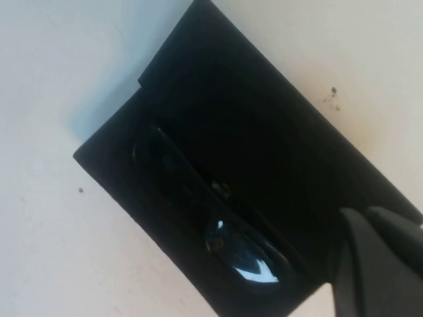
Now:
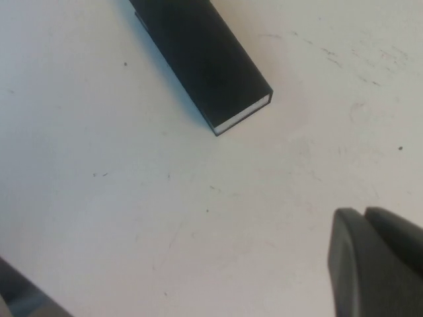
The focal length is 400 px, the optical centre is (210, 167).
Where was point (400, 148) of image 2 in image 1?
out of view
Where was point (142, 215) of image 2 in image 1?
out of view
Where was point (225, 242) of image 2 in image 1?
out of view
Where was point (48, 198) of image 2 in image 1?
out of view
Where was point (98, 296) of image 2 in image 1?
out of view
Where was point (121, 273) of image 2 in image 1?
out of view
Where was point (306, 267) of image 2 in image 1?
out of view
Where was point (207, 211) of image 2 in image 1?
out of view
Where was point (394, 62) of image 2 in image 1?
out of view
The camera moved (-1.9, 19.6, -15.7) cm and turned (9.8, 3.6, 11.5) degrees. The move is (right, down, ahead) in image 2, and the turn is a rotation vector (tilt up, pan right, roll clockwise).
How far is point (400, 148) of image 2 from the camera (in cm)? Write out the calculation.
Match in image 1: out of view, so can't triangulate
Depth ≈ 40.1 cm
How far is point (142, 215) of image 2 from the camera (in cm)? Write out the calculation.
Match in image 1: out of view, so can't triangulate
Depth ≈ 42.7 cm
